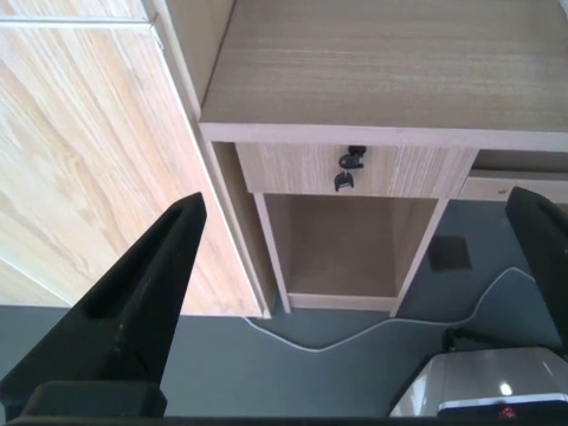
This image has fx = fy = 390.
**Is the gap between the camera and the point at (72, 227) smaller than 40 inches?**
Yep

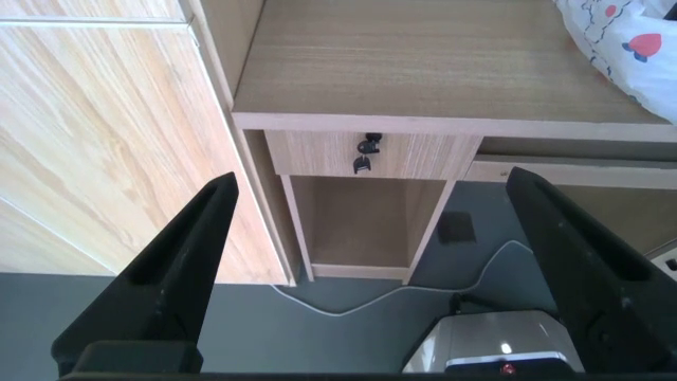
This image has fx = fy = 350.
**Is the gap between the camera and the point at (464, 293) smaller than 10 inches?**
Nope

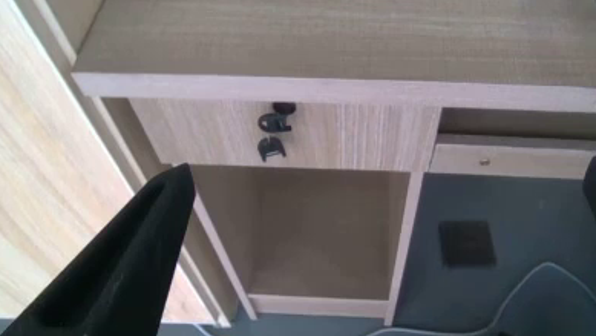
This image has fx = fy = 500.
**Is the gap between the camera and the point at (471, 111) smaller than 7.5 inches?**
Nope

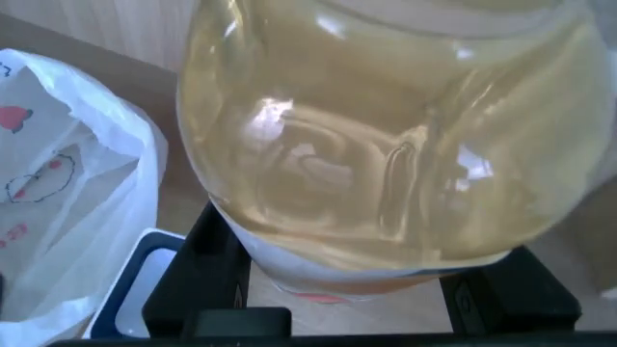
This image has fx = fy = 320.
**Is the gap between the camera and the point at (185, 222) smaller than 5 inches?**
Nope

